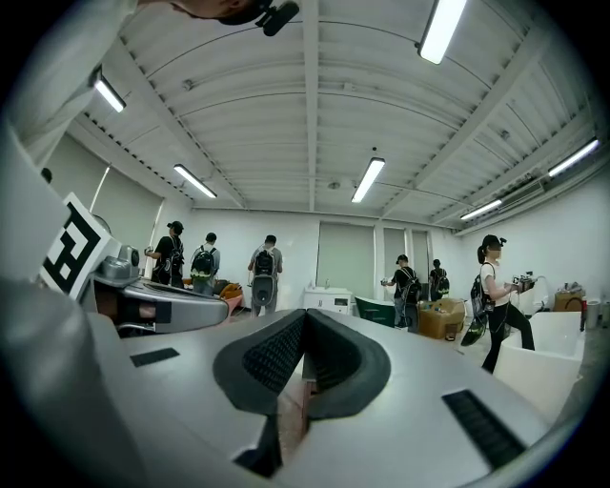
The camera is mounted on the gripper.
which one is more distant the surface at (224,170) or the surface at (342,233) The surface at (342,233)
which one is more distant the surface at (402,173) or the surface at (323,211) The surface at (323,211)
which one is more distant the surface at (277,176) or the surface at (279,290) The surface at (279,290)
